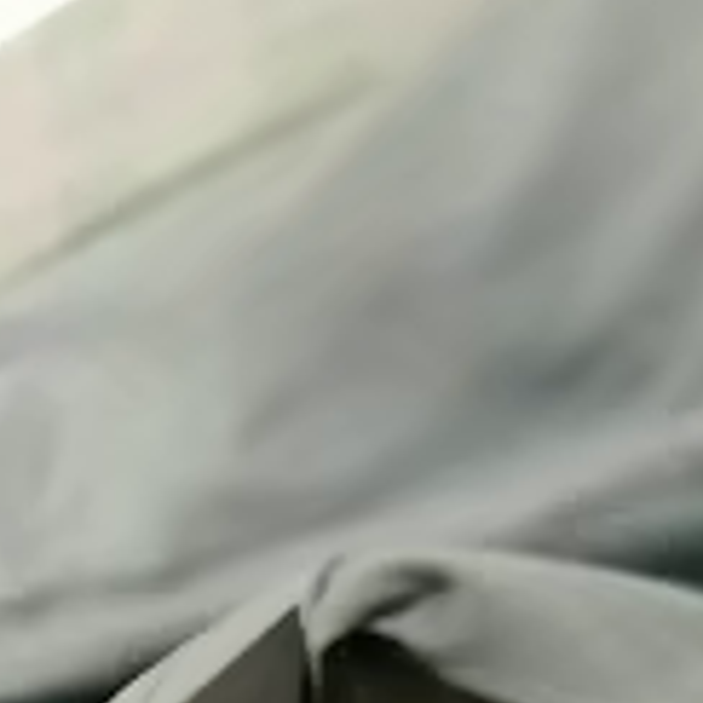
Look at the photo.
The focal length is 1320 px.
the surface at (187,371) or the surface at (694,193) nearer to camera
=> The surface at (694,193)
The surface at (164,290) vs the surface at (677,14), which is nearer the lens?
=> The surface at (677,14)
Find the depth of the surface at (590,348).
=> Roughly 29.8 cm
Say whether the surface at (492,486) is located less than 41 cm from the camera that shot this. Reply YES or NO.
=> YES
